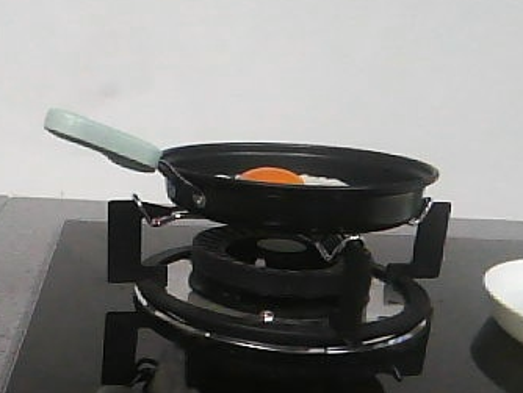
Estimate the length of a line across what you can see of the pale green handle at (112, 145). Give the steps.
Actual size ≈ 6.1 cm
Edges: (46, 118), (156, 163)
Apparent size = √((156 − 46)² + (163 − 118)²) = 119 px
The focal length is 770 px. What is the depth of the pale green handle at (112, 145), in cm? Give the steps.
Depth = focal length × actual size ÷ apparent size = 770 × 6.1 ÷ 119 = 39.5 cm
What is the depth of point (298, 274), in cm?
42.2
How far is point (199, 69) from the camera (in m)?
0.690
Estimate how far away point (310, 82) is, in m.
0.696
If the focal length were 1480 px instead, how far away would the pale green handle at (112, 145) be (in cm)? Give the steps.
Depth = focal length × actual size ÷ apparent size = 1480 × 6.1 ÷ 119 = 75.9 cm
